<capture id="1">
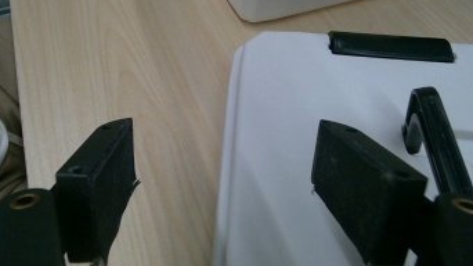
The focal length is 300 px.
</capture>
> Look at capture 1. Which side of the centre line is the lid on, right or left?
Right.
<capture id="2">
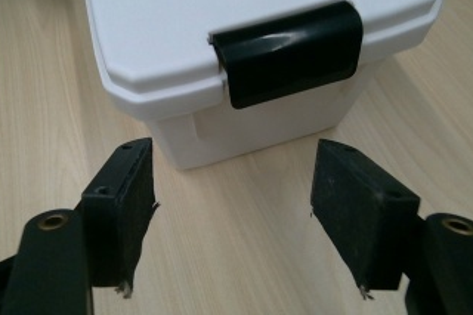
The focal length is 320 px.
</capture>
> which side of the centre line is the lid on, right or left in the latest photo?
Left.
